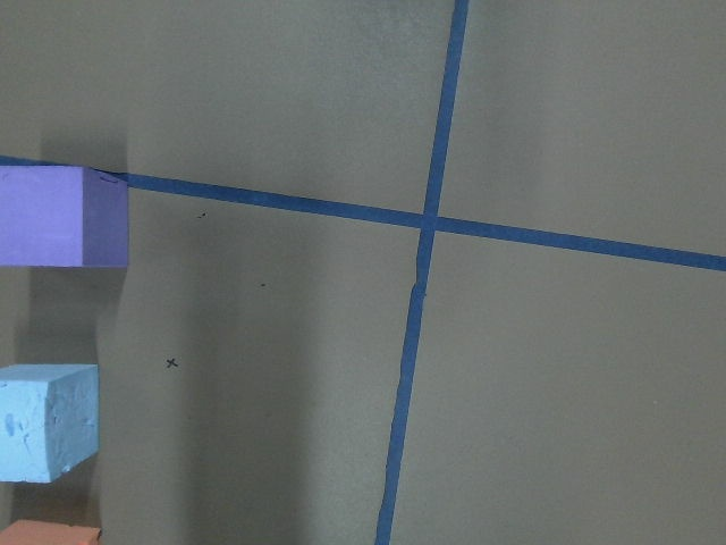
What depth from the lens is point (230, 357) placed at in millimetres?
371

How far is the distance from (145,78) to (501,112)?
0.251 m

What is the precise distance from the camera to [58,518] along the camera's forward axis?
0.374 meters

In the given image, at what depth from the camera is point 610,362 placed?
37.0 cm

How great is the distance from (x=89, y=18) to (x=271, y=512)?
14.61 inches

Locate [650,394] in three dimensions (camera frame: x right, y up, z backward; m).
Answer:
(0.202, -0.088, -0.371)

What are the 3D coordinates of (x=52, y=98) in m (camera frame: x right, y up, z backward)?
(-0.219, 0.121, -0.368)

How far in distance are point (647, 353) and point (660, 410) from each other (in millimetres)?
42

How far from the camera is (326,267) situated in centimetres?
36.9

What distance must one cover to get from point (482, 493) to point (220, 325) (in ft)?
0.723

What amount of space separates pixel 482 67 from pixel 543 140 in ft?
0.218

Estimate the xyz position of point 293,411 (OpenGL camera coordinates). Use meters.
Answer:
(-0.050, -0.100, -0.371)

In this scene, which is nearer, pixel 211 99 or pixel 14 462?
pixel 14 462

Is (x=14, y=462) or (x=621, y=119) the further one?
(x=621, y=119)

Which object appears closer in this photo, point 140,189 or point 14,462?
point 14,462

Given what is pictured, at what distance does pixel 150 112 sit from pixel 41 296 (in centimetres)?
15.1

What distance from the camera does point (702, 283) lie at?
36.9 centimetres

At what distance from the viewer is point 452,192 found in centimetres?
36.8

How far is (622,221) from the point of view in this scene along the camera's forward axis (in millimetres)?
369

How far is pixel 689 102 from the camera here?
0.367 m

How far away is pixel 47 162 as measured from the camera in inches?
14.50
